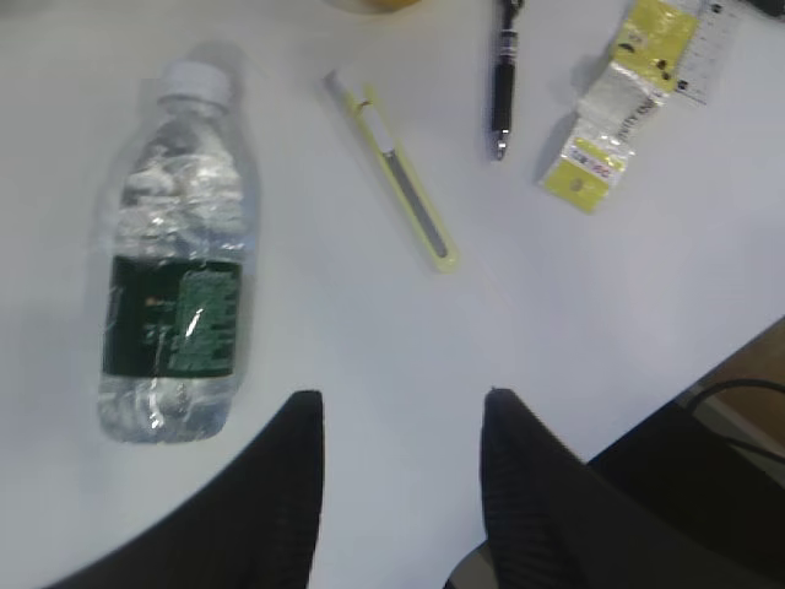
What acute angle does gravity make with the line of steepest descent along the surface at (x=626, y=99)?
28°
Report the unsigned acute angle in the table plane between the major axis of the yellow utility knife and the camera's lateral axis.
59°
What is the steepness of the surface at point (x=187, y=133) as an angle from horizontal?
25°
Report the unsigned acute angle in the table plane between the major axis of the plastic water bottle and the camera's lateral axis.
87°
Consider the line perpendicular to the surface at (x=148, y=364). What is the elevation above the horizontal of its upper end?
83°
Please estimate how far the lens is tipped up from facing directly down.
7°
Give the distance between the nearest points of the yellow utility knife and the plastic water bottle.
2.2 in
